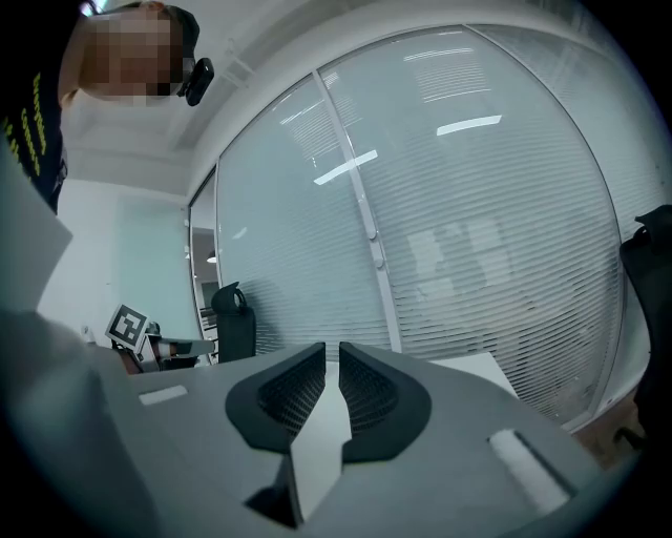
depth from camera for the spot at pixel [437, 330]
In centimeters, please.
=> 42.8 cm.
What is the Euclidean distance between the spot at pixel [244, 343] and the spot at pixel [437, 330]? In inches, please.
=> About 31.9 in.
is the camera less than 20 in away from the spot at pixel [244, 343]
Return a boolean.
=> false
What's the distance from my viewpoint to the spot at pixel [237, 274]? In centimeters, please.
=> About 90.6 cm from the camera.
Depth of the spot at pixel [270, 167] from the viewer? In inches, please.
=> The depth is 29.8 in.
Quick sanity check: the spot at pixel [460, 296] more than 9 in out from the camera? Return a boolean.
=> true
